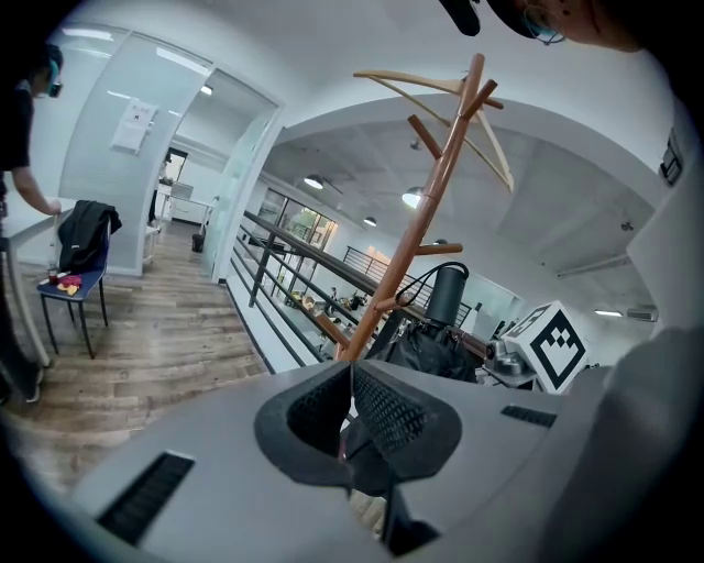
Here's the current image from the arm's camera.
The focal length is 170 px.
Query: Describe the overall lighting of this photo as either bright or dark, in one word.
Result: Bright
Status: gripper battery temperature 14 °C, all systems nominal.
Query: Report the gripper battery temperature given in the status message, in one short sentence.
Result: The gripper battery temperature is 14 °C.
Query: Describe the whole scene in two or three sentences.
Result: A fisheye view shows an indoor space with wood-look flooring, frosted glass partitions and a dark metal railing overlooking a lower area. A wooden coat rack with a hanger on it rises in the middle, near a white cube with a black-and-white marker pattern. On the left, a person stands at a table beside a chair with a dark garment over its back.
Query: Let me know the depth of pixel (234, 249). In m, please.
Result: About 2.15 m from the camera.
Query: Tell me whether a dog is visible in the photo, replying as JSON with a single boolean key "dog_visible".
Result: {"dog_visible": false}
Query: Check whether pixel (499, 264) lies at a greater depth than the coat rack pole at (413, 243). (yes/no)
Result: Yes
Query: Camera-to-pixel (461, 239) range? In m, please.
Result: The depth is 4.38 m.
